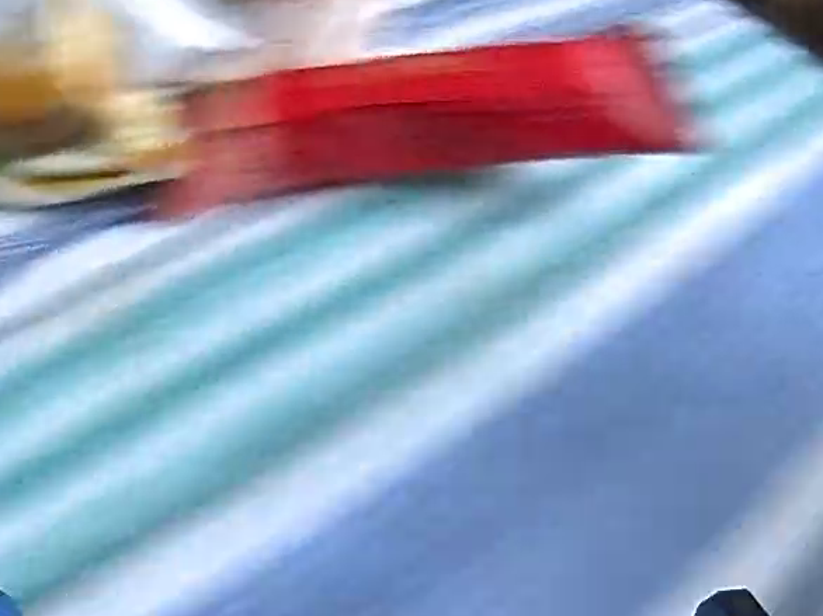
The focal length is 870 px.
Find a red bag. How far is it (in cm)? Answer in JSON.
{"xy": [573, 97], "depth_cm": 18.9}
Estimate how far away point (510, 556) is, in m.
0.152
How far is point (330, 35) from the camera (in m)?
0.214
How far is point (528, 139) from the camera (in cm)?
19.3
